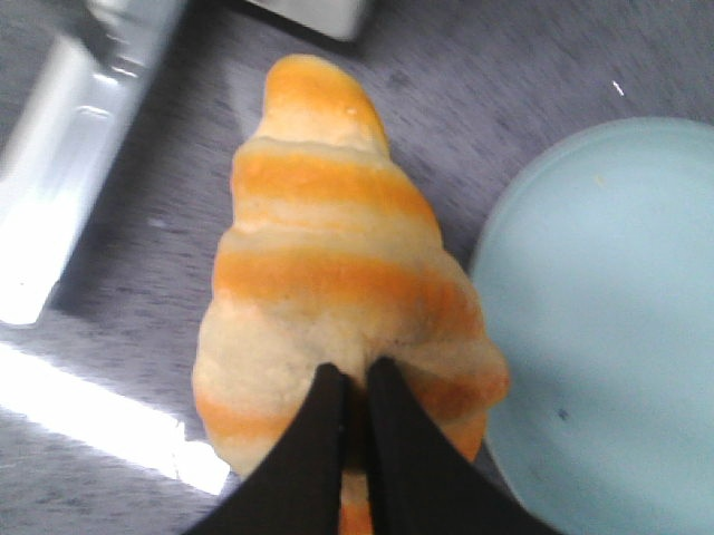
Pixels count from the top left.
Input: please estimate depth for the point at <658, 290>
Output: Approximately 0.262 meters
Input: quick check: the point at <615, 203> or the point at <451, 434> closer to cam?
Output: The point at <451, 434>
Input: How far off is the point at <185, 288> from whoever took this picture?
Output: Approximately 0.237 meters
Input: Which lies at the greater depth: the point at <161, 414> or the point at <676, 62>?
Output: The point at <676, 62>
Input: What's the depth to the point at <581, 164>?
Output: Approximately 0.253 meters
